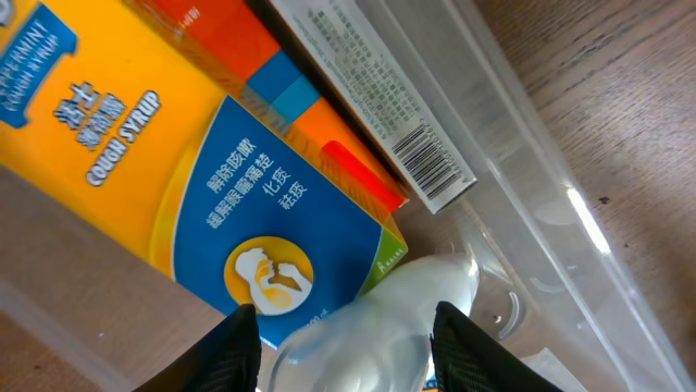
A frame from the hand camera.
less depth (the spot at pixel (312, 222) vs the spot at pixel (578, 92)): spot at pixel (312, 222)
the spot at pixel (236, 289) depth from viewpoint (metres): 0.110
the spot at pixel (255, 248) depth from viewpoint (metres): 0.107
camera range to the spot at pixel (278, 76) (metres): 0.130
